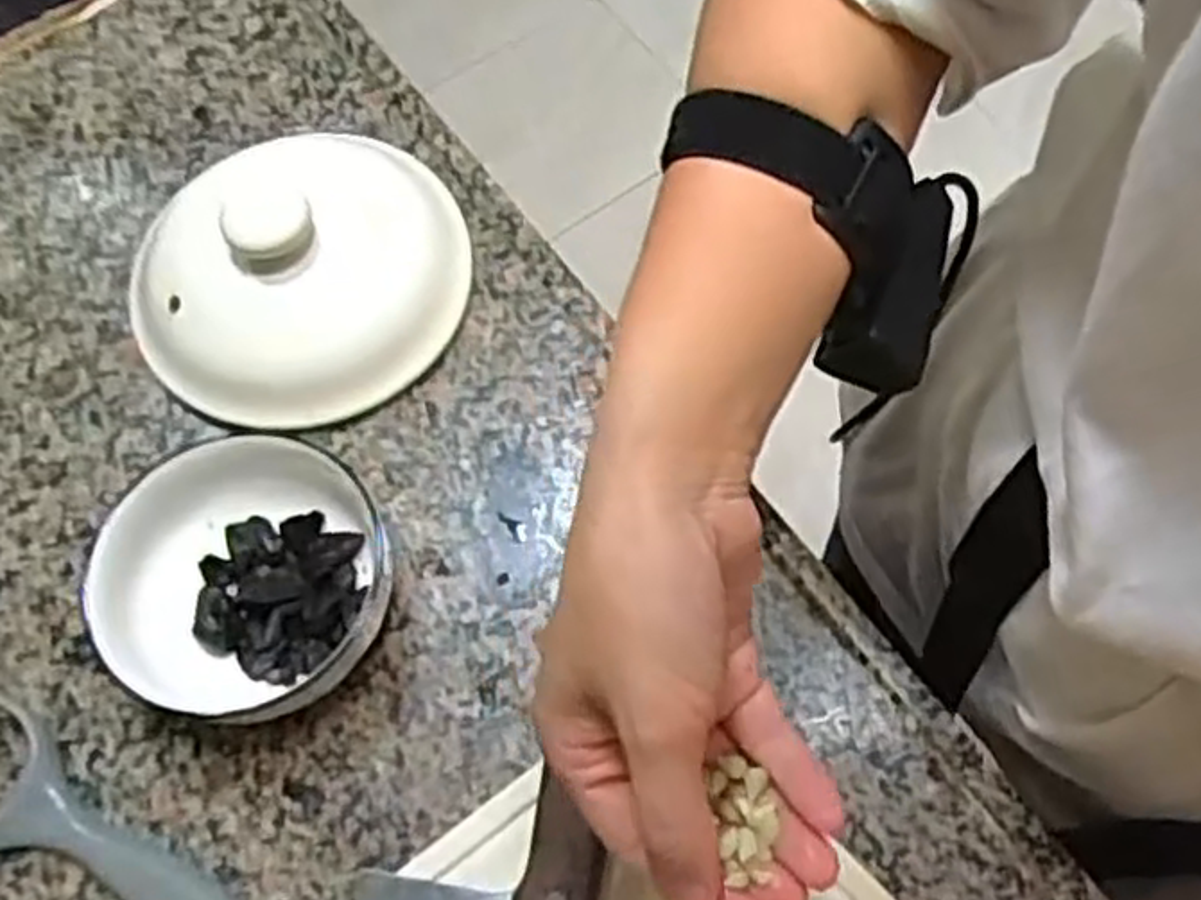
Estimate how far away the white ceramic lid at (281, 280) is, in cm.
53.5
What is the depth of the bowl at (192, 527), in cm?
47.7
